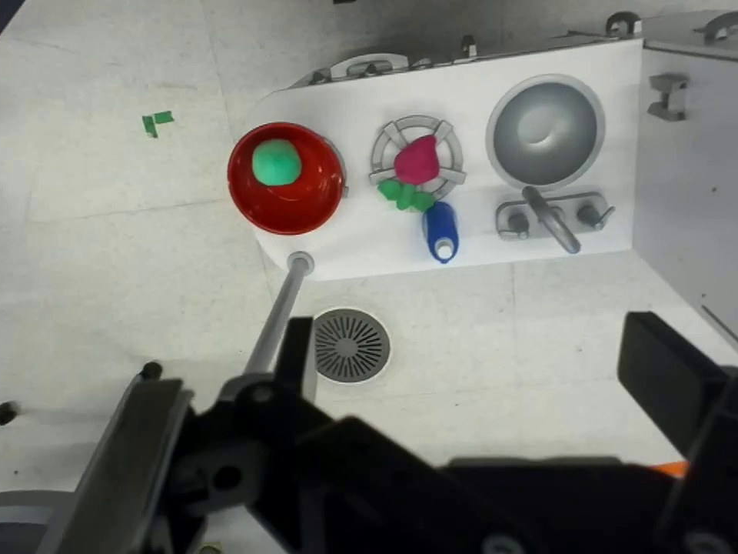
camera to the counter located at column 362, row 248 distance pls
Approximately 0.868 m.
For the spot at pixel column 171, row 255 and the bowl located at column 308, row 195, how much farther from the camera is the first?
0.597 m, approximately.
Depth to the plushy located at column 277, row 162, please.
I'd say 0.747 m.
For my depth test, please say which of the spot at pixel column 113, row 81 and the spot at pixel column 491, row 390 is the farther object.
The more distant is the spot at pixel column 491, row 390.
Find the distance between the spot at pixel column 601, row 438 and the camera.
About 1.518 m from the camera.
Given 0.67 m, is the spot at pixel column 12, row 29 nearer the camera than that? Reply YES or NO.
NO
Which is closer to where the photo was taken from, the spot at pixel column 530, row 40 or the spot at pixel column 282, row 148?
That would be the spot at pixel column 282, row 148.
